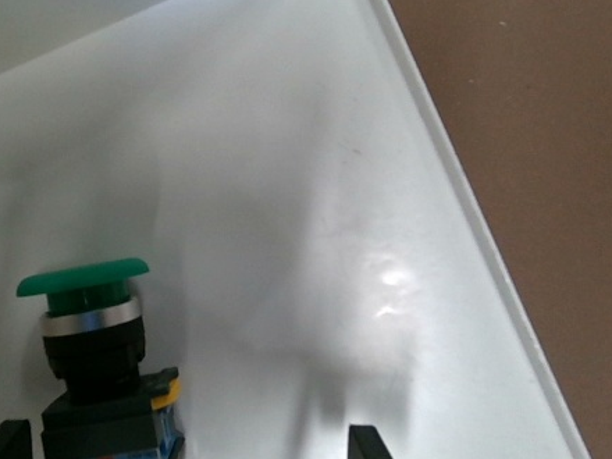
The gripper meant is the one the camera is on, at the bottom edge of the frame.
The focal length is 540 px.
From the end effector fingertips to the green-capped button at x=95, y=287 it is 5.6 cm.
